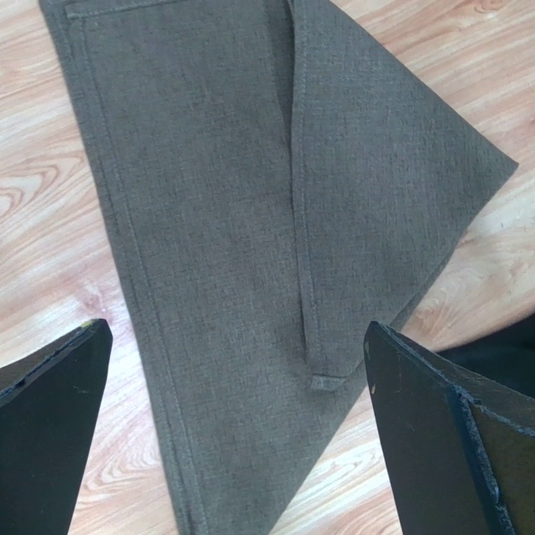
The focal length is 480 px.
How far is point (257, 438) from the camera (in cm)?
37.0
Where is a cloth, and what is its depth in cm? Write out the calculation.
Position in the image: (280, 154)
Endpoints: (120, 275), (511, 172)
Span in pixels = √((511 - 120)² + (275 - 172)²) = 404 px
Physical span ≈ 31.4 cm
Depth = focal length · physical span / span in pixels = 480 · 31.4 / 404 = 37.3 cm
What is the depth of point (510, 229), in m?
0.384
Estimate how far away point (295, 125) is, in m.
0.354
